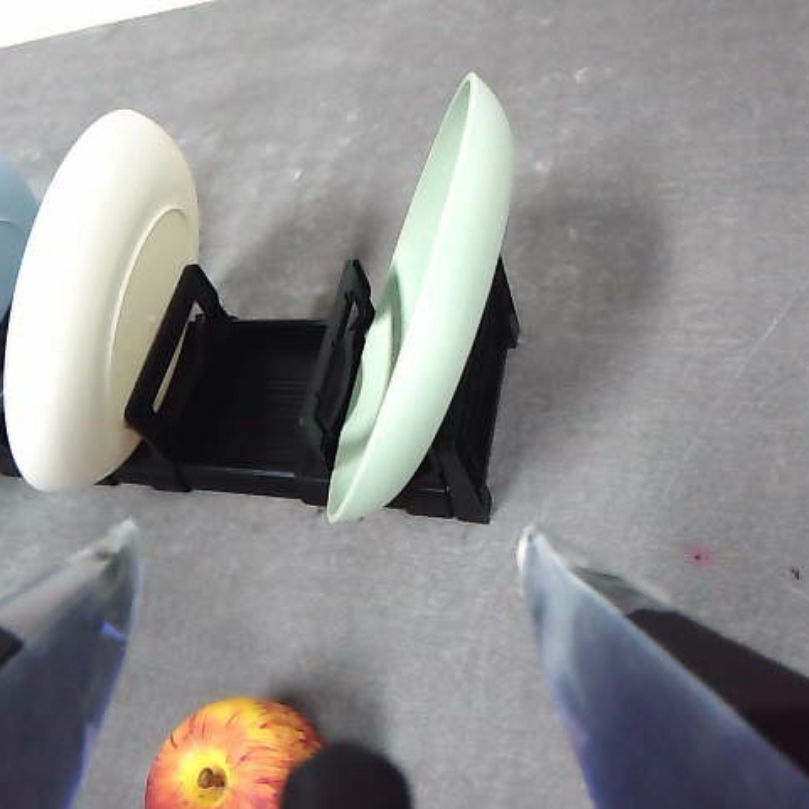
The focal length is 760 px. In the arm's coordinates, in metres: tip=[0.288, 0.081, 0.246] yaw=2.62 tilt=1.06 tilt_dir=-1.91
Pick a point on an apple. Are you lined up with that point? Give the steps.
Apple: at (233, 752)
Where the gripper would land if it went straight down: (501, 800)
Error right in the picture ≈ -0.092 m
Error up in the picture ≈ 0.010 m
Picture right, in the arm's axes = (cos(yaw), sin(yaw)) = (cos(2.62), sin(2.62)) = (-0.867, 0.498)
Picture up, in the arm's axes = (-sin(yaw), cos(yaw)) = (-0.498, -0.867)
Move = error right * picture right + error up * picture up = -0.092 * (-0.867, 0.498) + 0.010 * (-0.498, -0.867) = (0.075, -0.054) m
Target = tip + move = (0.288, 0.081) + (0.075, -0.054) = (0.363, 0.027) m
Distance to move = sqrt(0.075^2 + (-0.054)^2) = 0.092 m
Lined up (within 0.02 m)? 0.092 >= 0.02, so no
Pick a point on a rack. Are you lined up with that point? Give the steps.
Rack: at (255, 396)
Where the gripper would land if it went straight down: (501, 800)
Error right in the picture ≈ -0.118 m
Error up in the picture ≈ 0.223 m
Picture right, in the arm's axes = (cos(yaw), sin(yaw)) = (cos(2.62), sin(2.62)) = (-0.867, 0.498)
Picture up, in the arm's axes = (-sin(yaw), cos(yaw)) = (-0.498, -0.867)
Move = error right * picture right + error up * picture up = -0.118 * (-0.867, 0.498) + 0.223 * (-0.498, -0.867) = (-0.009, -0.252) m
Target = tip + move = (0.288, 0.081) + (-0.009, -0.252) = (0.279, -0.171) m
Distance to move = sqrt((-0.009)^2 + (-0.252)^2) = 0.252 m
Lined up (within 0.02 m)? 0.252 >= 0.02, so no
